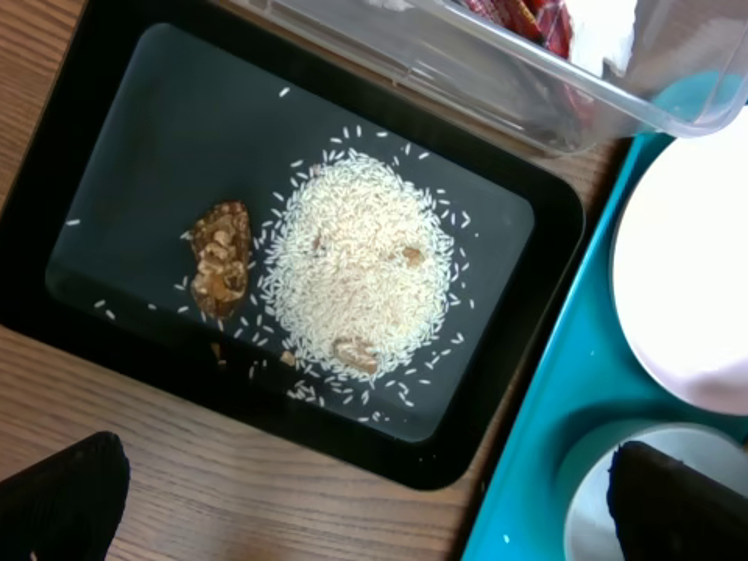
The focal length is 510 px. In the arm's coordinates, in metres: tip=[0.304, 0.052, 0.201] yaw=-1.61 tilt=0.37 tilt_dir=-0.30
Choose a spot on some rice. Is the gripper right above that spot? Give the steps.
Rice: pixel (360, 217)
Going straight down, the gripper lands at: (334, 305)
Error right in the picture: about 0.015 m
Error up in the picture: about 0.051 m
Picture right, in the arm's axes = (cos(yaw), sin(yaw)) = (cos(-1.61), sin(-1.61)) = (-0.039, -0.999)
Picture up, in the arm's axes = (-sin(yaw), cos(yaw)) = (0.999, -0.039)
Move = error right * picture right + error up * picture up = 0.015 * (-0.039, -0.999) + 0.051 * (0.999, -0.039) = (0.050, -0.017) m
Goal = tip + move = (0.304, 0.052) + (0.050, -0.017) = (0.354, 0.035) m
Distance to move = sqrt(0.050^2 + (-0.017)^2) = 0.053 m
Lined up (within 0.02 m)? 0.053 >= 0.02, so no
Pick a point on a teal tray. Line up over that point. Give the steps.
Teal tray: pixel (592, 388)
Going straight down, the gripper lands at: (334, 305)
Error right in the picture: about 0.164 m
Error up in the picture: about -0.055 m
Picture right, in the arm's axes = (cos(yaw), sin(yaw)) = (cos(-1.61), sin(-1.61)) = (-0.039, -0.999)
Picture up, in the arm's axes = (-sin(yaw), cos(yaw)) = (0.999, -0.039)
Move = error right * picture right + error up * picture up = 0.164 * (-0.039, -0.999) + (-0.055) * (0.999, -0.039) = (-0.061, -0.162) m
Goal = tip + move = (0.304, 0.052) + (-0.061, -0.162) = (0.243, -0.110) m
Distance to move = sqrt((-0.061)^2 + (-0.162)^2) = 0.173 m
Lined up already (within 0.02 m)? 0.173 >= 0.02, so no
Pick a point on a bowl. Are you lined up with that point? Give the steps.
Bowl: pixel (740, 254)
Going straight down, the gripper lands at: (334, 305)
Error right in the picture: about 0.255 m
Error up in the picture: about 0.031 m
Picture right, in the arm's axes = (cos(yaw), sin(yaw)) = (cos(-1.61), sin(-1.61)) = (-0.039, -0.999)
Picture up, in the arm's axes = (-sin(yaw), cos(yaw)) = (0.999, -0.039)
Move = error right * picture right + error up * picture up = 0.255 * (-0.039, -0.999) + 0.031 * (0.999, -0.039) = (0.021, -0.256) m
Goal = tip + move = (0.304, 0.052) + (0.021, -0.256) = (0.325, -0.204) m
Distance to move = sqrt(0.021^2 + (-0.256)^2) = 0.257 m
Lined up (within 0.02 m)? 0.257 >= 0.02, so no
